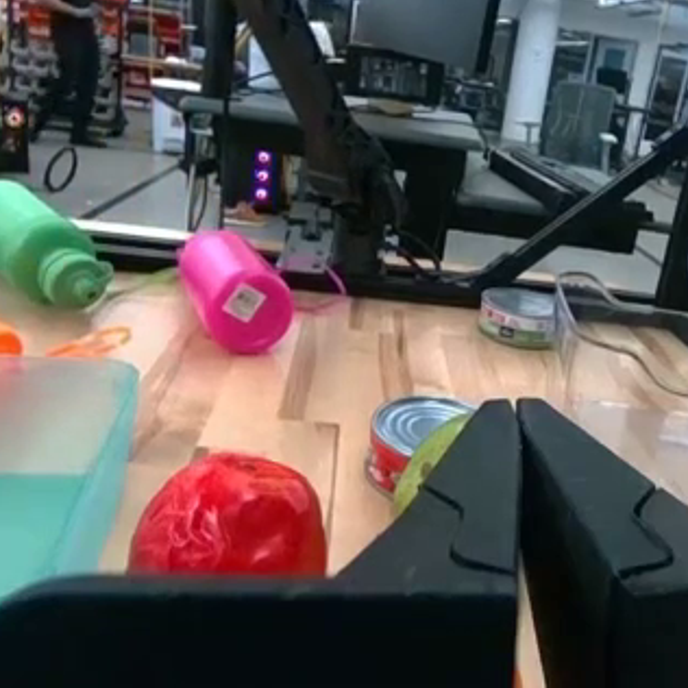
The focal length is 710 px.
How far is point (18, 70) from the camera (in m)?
3.956
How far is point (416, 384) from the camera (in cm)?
57.4
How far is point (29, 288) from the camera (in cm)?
59.8
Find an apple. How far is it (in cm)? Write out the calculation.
Location: (231, 521)
Edge pixels: (143, 511), (320, 516)
Size in the image = √((320 - 143)² + (516 - 511)²) = 177 px
Actual size ≈ 7.1 cm
Depth = focal length × actual size / size in the image = 710 × 7.1 / 177 = 28.5 cm
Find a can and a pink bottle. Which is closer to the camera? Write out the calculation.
Can: at (410, 416), depth ≈ 44.8 cm
Pink bottle: at (240, 295), depth ≈ 55.3 cm
Depths: 44.8 < 55.3
Closer: can
